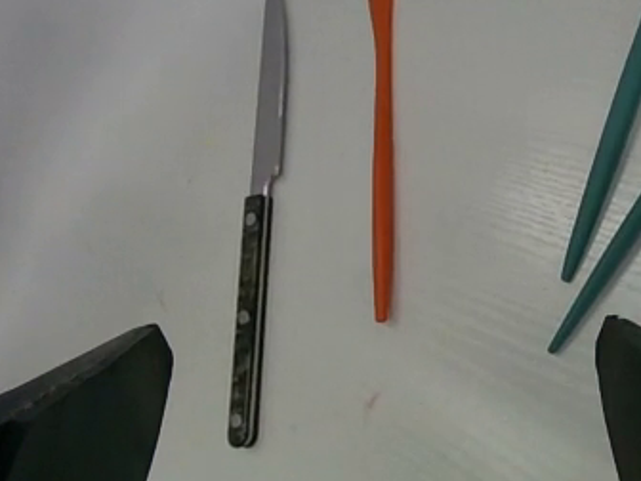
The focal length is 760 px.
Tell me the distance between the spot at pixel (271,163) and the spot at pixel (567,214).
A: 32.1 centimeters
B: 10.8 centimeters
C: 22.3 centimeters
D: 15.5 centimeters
D
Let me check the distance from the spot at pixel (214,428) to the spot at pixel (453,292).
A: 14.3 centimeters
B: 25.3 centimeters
A
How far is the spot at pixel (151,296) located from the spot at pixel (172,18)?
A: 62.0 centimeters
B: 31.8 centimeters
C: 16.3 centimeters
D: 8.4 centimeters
C
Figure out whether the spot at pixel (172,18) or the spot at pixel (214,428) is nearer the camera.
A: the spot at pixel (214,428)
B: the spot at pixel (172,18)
A
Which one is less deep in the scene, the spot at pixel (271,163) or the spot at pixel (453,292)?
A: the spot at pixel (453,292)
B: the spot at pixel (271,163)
A
